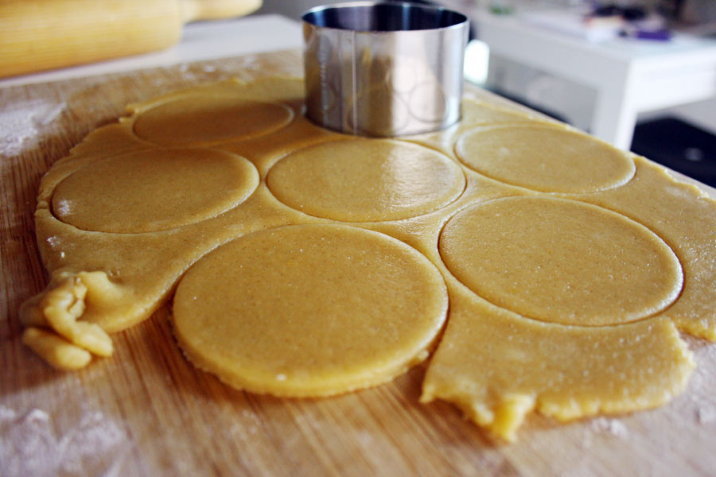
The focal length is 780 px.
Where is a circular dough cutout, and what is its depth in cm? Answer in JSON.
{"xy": [309, 310], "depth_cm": 21.3}
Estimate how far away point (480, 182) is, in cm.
26.2
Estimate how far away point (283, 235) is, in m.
0.236
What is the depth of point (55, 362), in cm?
20.3
